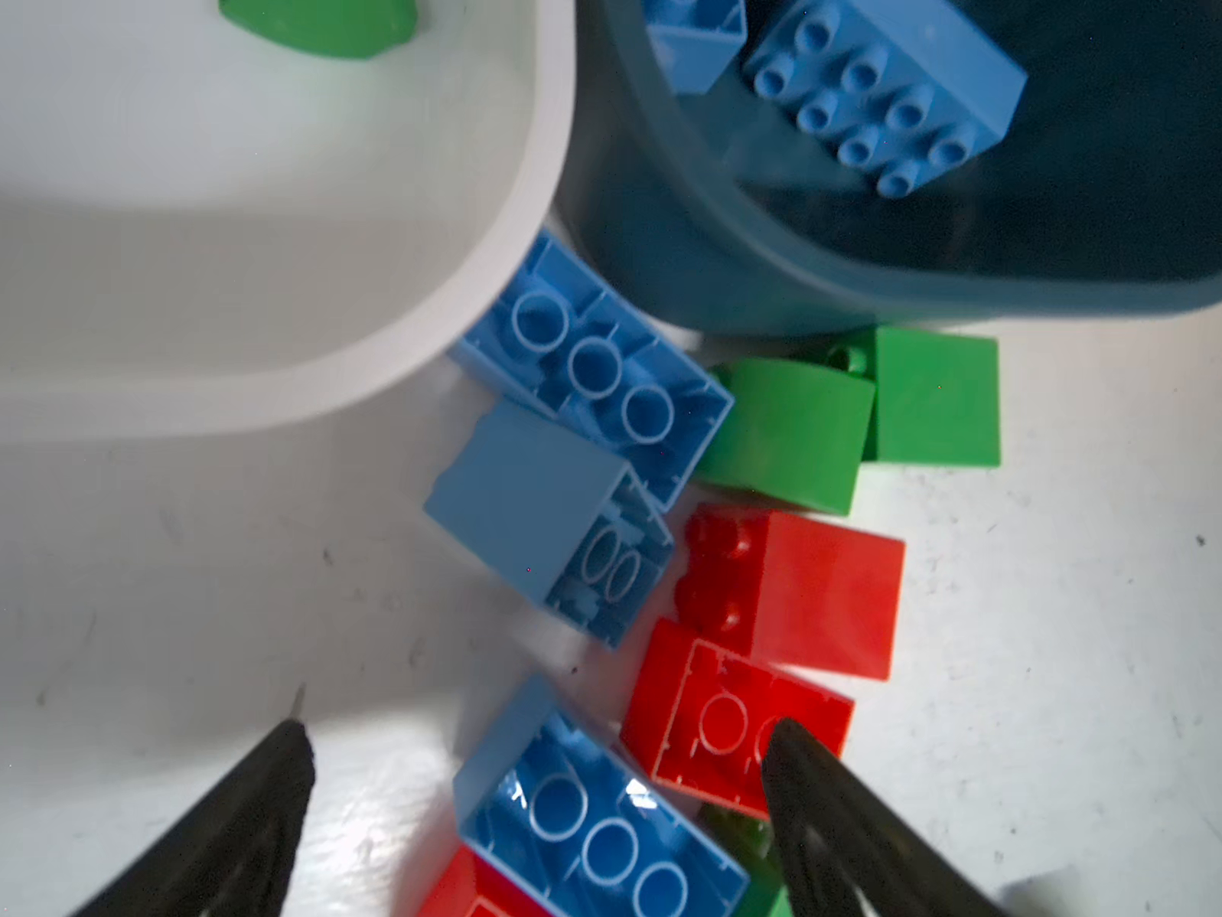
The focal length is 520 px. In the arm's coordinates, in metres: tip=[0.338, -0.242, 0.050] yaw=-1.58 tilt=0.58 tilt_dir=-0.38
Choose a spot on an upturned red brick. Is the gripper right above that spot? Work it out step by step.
Upturned red brick: at (718, 732)
Spot straight below the gripper: (493, 672)
Offset right in the image ≈ 0.051 m
Offset up in the image ≈ -0.012 m
Image right, in the arm's axes = (cos(yaw), sin(yaw)) = (cos(-1.58), sin(-1.58)) = (-0.009, -1.000)
Image up, in the arm's axes = (-sin(yaw), cos(yaw)) = (1.000, -0.009)
Move = offset right × image right + offset up × image up = 0.051 × (-0.009, -1.000) + (-0.012) × (1.000, -0.009) = (-0.012, -0.051) m
Goal = tip + move = (0.338, -0.242) + (-0.012, -0.051) = (0.326, -0.293) m
Distance to move = √((-0.012)² + (-0.051)²) = 0.052 m
Lined up (within 0.02 m)? 0.052 ≥ 0.02, so no
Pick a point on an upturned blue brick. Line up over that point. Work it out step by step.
Upturned blue brick: at (597, 827)
Spot straight below the gripper: (493, 672)
Offset right in the image ≈ 0.019 m
Offset up in the image ≈ -0.027 m
Image right, in the arm's axes = (cos(yaw), sin(yaw)) = (cos(-1.58), sin(-1.58)) = (-0.009, -1.000)
Image up, in the arm's axes = (-sin(yaw), cos(yaw)) = (1.000, -0.009)
Move = offset right × image right + offset up × image up = 0.019 × (-0.009, -1.000) + (-0.027) × (1.000, -0.009) = (-0.027, -0.019) m
Goal = tip + move = (0.338, -0.242) + (-0.027, -0.019) = (0.311, -0.261) m
Distance to move = √((-0.027)² + (-0.019)²) = 0.033 m
Lined up to begin with (within 0.02 m)? 0.033 ≥ 0.02, so no
